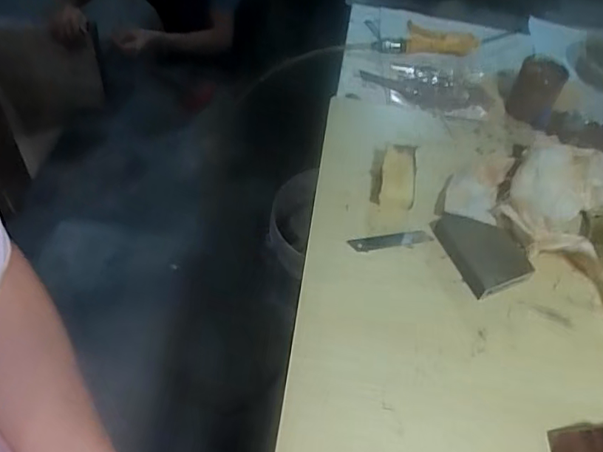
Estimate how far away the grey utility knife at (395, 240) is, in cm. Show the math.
Opposite edges: (351, 246), (431, 235)
Physical span across the view ≈ 9.3 cm
Span in the image = sqrt((431 - 351)^2 + (246 - 235)^2) = 81 px
Focal length ≈ 540 px
Depth = focal length * physical span / span in the image = 540 * 9.3 / 81 = 62.0 cm
